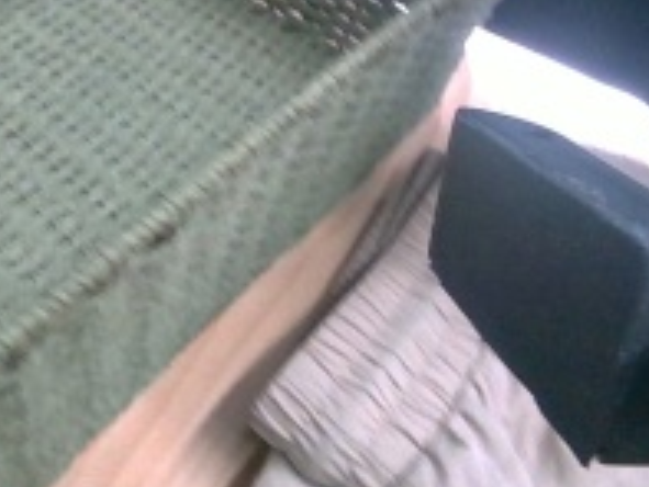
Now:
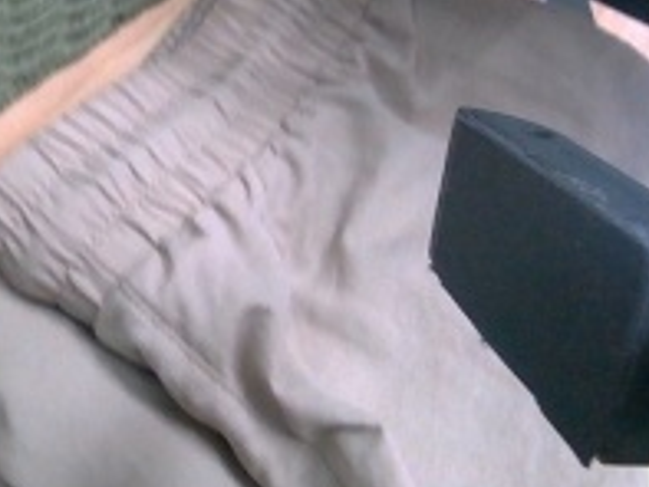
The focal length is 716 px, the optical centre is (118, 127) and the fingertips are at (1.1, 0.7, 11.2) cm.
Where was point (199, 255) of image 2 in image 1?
[464, 462]
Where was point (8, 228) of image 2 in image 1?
[299, 426]
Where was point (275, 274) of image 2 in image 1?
[522, 479]
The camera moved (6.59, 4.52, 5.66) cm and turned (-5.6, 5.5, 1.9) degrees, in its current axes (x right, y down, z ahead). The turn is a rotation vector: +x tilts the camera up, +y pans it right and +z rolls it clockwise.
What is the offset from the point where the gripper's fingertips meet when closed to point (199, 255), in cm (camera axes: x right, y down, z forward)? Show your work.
In image 1: (464, 462)
Lens distortion: small
Corrected for the turn = (464, 462) rotated by (5.6, -5.5, -1.9) degrees = (380, 359)
Disparity in x = 380 - 199 = 181 px
Pixels from centre = 380 - 118 = 262 px
Depth = (focal length * move right - pixels from centre * move ahead) / disparity = (716 * 6.59 - 262 * 5.66) / 181 = (4718.44 - 1482.92) / 181 = 3235.52 / 181 = 17.9 cm
Right of the camera = (x - centre x) * depth / focal length = (199 - 118) * 17.9 / 716 = 2.0 cm
Down from the camera = (y - centre y) * depth / focal length = (255 - 127) * 17.9 / 716 = 3.2 cm
From the fingertips = (right, down, depth) - fingertips = (2.0, 3.2, 17.9) - (1.1, 0.7, 11.2) = (0.9, 2.5, 6.7) cm
Between the fingers? no
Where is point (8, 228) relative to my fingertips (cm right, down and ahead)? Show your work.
In image 1: (299, 426)
Lens distortion: small
Corrected for the turn = (299, 426) rotated by (5.6, -5.5, -1.9) degrees = (231, 337)
Disparity in x = 231 - 8 = 223 px
Pixels from centre = 231 - 118 = 113 px
Depth = (focal length * move right - pixels from centre * move ahead) / disparity = (716 * 6.59 - 113 * 5.66) / 223 = (4718.44 - 639.58) / 223 = 4078.86 / 223 = 18.3 cm
Right of the camera = (x - centre x) * depth / focal length = (8 - 118) * 18.3 / 716 = -2.8 cm
Down from the camera = (y - centre y) * depth / focal length = (228 - 127) * 18.3 / 716 = 2.6 cm
From the fingertips = (right, down, depth) - fingertips = (-2.8, 2.6, 18.3) - (1.1, 0.7, 11.2) = (-3.9, 1.9, 7.1) cm
Between the fingers? no
